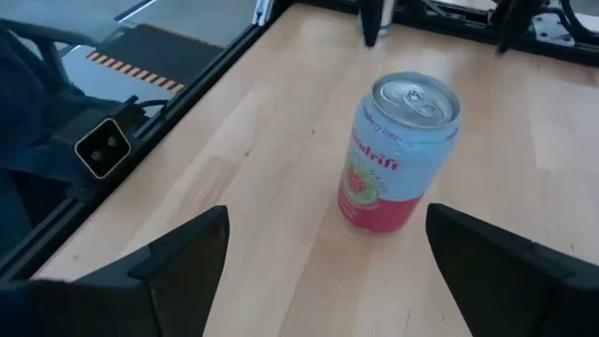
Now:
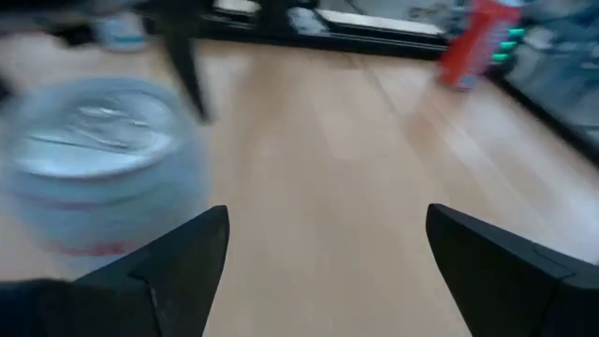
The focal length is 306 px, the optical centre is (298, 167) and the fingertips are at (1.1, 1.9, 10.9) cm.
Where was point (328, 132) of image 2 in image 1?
[538, 140]
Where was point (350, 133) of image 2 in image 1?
[562, 147]
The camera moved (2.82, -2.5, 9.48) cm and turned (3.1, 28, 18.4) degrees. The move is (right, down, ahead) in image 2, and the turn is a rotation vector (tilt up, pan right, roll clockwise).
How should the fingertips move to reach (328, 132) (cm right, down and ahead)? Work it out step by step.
Match in image 1: (538, 140)
Lens distortion: small, but there's too little parallax to triangulate reliably
Depth: about 32.7 cm
Right of the camera = (x - centre x) * depth / focal length = (328 - 298) * 32.7 / 306 = 3.2 cm
Down from the camera = (y - centre y) * depth / focal length = (132 - 167) * 32.7 / 306 = -3.7 cm
From the fingertips = (right, down, depth) - fingertips = (3.2, -3.7, 32.7) - (1.1, 1.9, 10.9) = (2.1, -5.6, 21.8) cm
Between the fingers? no
